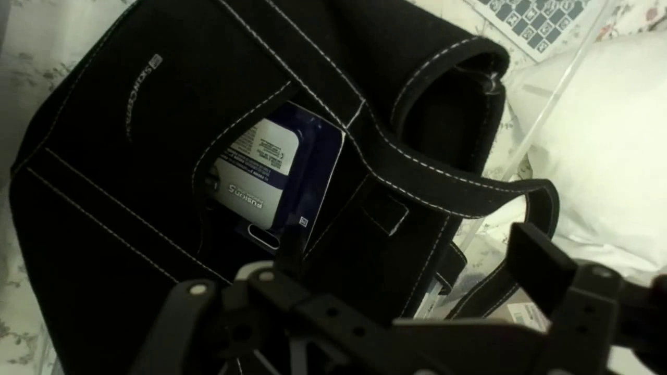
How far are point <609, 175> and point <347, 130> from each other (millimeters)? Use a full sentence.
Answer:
Going straight from point <609, 175> to point <347, 130> covers 472 millimeters.
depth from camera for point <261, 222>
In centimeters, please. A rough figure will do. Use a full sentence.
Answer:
Point <261, 222> is at a depth of 30 centimeters.
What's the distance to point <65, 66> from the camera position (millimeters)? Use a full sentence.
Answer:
Looking through the camera, point <65, 66> is about 383 millimeters away.
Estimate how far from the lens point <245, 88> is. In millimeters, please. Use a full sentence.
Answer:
The camera is separated from point <245, 88> by 256 millimeters.
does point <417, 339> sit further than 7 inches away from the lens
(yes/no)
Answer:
No.
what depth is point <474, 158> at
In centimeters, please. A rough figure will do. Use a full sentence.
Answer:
The camera sees point <474, 158> at a depth of 23 centimeters.
